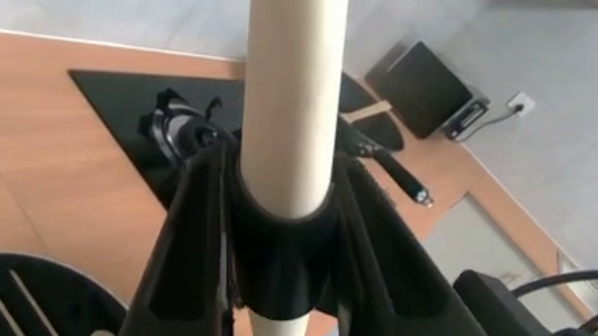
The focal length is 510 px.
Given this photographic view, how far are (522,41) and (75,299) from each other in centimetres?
207.6

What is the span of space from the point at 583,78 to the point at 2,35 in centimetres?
189.5

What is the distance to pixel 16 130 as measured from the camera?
56.3 centimetres

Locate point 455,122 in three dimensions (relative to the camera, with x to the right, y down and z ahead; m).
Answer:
(0.486, -0.141, 1.669)

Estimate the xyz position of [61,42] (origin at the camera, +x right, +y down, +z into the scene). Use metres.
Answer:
(-0.370, -0.196, 0.761)

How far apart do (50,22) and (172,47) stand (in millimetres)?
239

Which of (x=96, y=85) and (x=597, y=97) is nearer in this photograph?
(x=96, y=85)

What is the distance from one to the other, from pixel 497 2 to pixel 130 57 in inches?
64.01

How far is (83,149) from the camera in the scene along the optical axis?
2.067 feet

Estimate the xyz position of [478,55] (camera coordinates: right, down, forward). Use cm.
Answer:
(68.2, -42.9, 204.9)

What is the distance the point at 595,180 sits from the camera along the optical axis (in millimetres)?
1770

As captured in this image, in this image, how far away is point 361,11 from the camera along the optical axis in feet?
4.534

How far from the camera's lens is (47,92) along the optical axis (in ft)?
2.152

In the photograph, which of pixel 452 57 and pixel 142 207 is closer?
pixel 142 207

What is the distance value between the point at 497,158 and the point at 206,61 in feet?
4.143

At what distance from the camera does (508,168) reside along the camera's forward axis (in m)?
1.859

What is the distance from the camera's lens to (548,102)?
1945mm

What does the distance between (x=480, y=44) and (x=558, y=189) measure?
0.632m

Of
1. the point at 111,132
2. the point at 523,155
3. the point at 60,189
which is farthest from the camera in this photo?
the point at 523,155

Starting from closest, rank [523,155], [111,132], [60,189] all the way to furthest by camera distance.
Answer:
[60,189]
[111,132]
[523,155]

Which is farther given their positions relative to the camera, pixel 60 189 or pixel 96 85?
pixel 96 85

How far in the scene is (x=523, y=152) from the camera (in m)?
1.849

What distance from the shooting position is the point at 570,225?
175.2 centimetres
